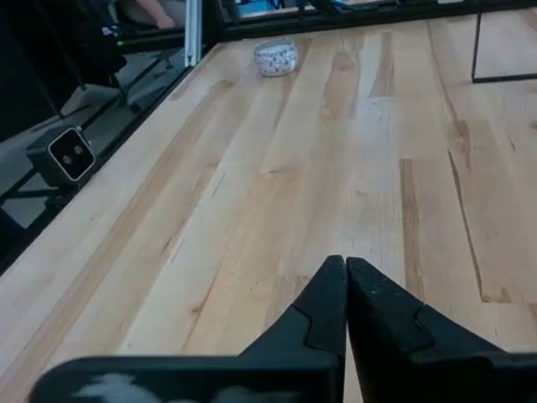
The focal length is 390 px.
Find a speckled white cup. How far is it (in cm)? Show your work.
Position in the image: (276, 55)
Edge pixels: (255, 58), (298, 58)
Size in the image = 298 - 255 = 43 px
True size: about 6.0 cm
Depth = focal length * true size / size in the image = 390 * 6.0 / 43 = 54.4 cm
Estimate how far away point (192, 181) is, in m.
0.375
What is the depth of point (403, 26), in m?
0.632
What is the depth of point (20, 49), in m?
2.642
